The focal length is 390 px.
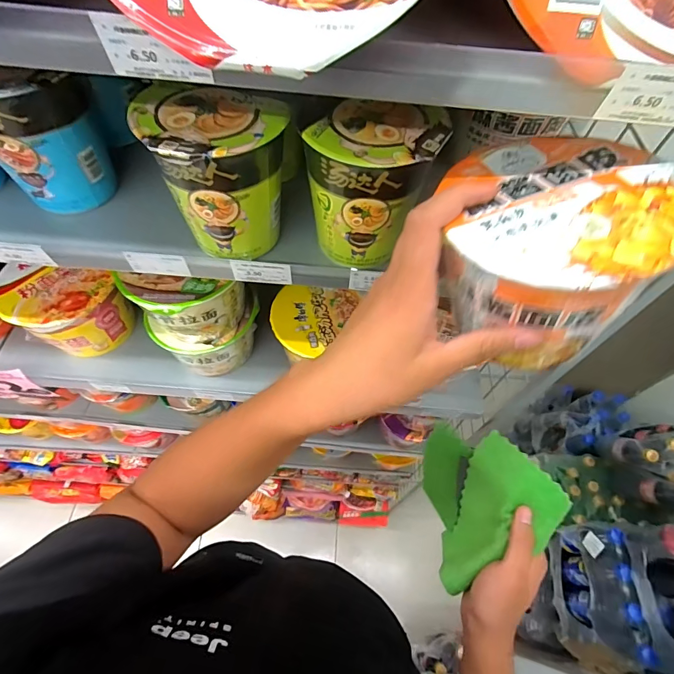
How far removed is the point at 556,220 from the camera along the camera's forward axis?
0.21 m

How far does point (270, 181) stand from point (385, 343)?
6.31 inches

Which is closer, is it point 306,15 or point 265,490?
point 306,15

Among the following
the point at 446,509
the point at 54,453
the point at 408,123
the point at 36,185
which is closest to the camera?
the point at 408,123

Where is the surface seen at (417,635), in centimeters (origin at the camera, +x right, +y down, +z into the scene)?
(28.7, 106.4, 140.3)

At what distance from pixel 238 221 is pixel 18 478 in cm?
141.4

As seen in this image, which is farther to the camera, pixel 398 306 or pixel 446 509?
pixel 446 509

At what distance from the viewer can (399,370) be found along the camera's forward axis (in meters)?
0.24

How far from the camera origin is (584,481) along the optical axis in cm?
118.1

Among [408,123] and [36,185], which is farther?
[36,185]

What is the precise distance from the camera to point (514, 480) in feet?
1.28

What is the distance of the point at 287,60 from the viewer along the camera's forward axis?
165mm

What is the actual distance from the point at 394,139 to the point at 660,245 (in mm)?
163

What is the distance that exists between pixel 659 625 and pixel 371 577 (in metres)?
0.96

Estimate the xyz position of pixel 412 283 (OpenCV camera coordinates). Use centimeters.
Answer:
(4.3, -3.0, 22.5)

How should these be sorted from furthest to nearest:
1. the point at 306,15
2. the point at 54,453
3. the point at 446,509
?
the point at 54,453, the point at 446,509, the point at 306,15

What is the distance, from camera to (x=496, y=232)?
8.44 inches

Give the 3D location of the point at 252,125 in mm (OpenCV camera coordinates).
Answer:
(-57, -143, 265)

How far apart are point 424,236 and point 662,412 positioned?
59.21 inches

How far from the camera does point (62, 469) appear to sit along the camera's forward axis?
3.697 feet

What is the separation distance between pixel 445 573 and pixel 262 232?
386 mm

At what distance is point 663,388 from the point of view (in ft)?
4.21

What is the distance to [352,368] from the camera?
0.24 meters
